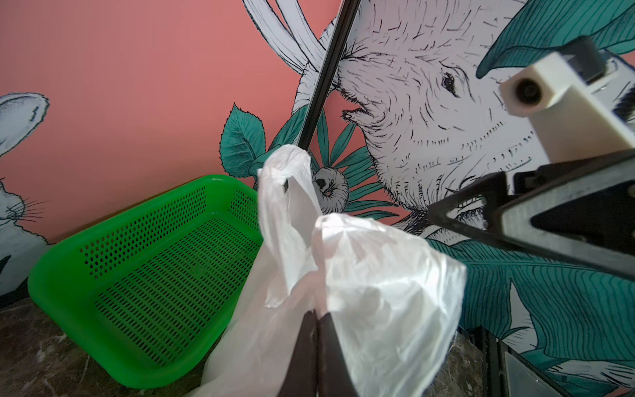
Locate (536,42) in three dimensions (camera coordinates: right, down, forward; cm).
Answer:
(42.2, -28.2, 43.5)

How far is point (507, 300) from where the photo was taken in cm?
59.9

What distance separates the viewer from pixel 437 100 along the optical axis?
555 millimetres

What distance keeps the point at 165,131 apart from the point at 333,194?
1.751 feet

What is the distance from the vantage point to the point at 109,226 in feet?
1.22

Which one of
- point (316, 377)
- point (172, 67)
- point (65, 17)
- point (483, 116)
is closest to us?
point (316, 377)

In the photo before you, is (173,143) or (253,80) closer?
(173,143)

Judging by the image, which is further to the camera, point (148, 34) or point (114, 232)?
point (114, 232)

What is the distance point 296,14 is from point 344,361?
632 mm

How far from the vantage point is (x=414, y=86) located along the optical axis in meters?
0.58

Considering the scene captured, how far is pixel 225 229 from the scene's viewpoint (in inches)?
22.59

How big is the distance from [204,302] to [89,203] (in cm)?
25.6

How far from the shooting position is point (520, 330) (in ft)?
1.98

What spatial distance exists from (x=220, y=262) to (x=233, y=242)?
0.209 ft

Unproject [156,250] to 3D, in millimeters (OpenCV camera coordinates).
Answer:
(-334, 100, 464)

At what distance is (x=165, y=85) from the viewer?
0.38 metres

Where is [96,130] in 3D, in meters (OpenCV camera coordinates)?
(-0.343, -0.099, 0.339)

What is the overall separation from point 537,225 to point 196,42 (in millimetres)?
504

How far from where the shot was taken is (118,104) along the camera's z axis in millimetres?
344

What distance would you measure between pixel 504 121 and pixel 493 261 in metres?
0.32

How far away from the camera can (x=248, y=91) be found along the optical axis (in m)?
0.53

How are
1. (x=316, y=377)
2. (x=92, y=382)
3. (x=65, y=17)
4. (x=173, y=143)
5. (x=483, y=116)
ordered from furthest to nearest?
1. (x=483, y=116)
2. (x=173, y=143)
3. (x=92, y=382)
4. (x=65, y=17)
5. (x=316, y=377)

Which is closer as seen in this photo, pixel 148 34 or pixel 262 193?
pixel 262 193
